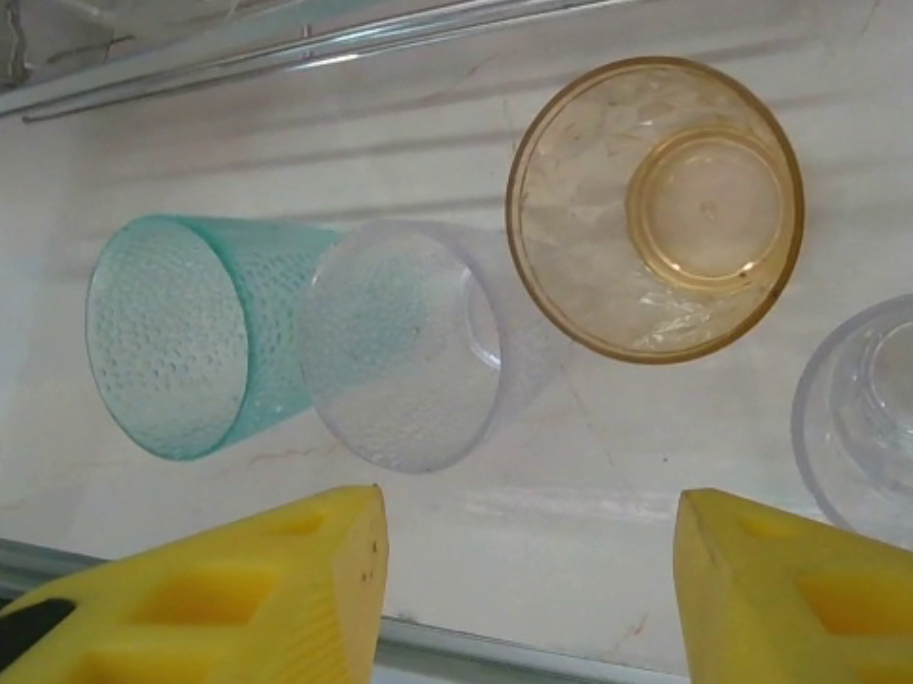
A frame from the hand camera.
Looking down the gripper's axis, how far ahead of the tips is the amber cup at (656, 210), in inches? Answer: 6.4 in more.
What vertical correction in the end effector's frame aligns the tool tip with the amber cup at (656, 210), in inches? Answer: It's 1.0 in down.
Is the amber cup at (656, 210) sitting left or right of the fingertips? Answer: right
